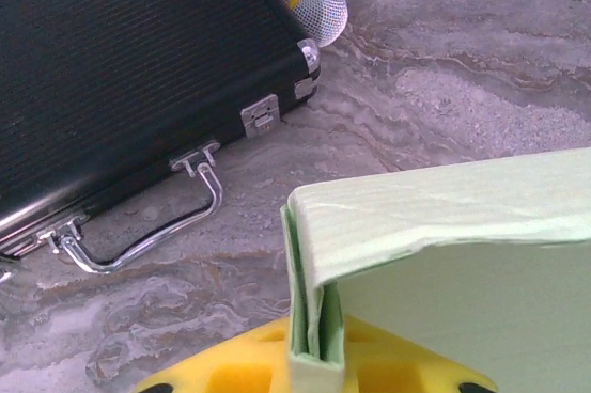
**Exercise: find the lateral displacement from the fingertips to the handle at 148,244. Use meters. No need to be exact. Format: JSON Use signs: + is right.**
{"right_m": -0.11}

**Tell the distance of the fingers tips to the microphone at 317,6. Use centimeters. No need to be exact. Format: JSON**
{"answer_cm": 26}

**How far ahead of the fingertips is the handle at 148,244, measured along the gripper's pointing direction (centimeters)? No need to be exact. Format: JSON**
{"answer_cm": 17}

